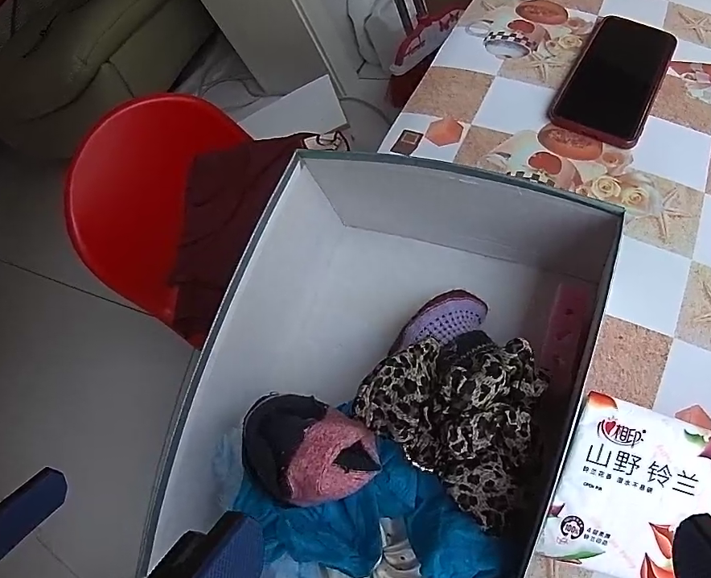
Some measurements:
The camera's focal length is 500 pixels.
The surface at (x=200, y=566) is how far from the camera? From the lens, the surface at (x=200, y=566) is about 8.2cm away.
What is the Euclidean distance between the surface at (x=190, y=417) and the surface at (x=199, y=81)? A straight line from the surface at (x=190, y=417) to the surface at (x=199, y=81) would be 148.3cm long.
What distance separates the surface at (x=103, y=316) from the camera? Seen from the camera, the surface at (x=103, y=316) lies at a depth of 127.1cm.
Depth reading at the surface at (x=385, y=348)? From the viewpoint of this photo, the surface at (x=385, y=348) is 34.4cm away.
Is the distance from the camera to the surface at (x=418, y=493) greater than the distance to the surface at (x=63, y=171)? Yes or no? No
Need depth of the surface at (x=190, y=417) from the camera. The distance between the lens and the surface at (x=190, y=417) is 27.1cm.
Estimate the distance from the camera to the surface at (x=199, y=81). Relative to the camera, the surface at (x=199, y=81) sits at a depth of 147.5cm.
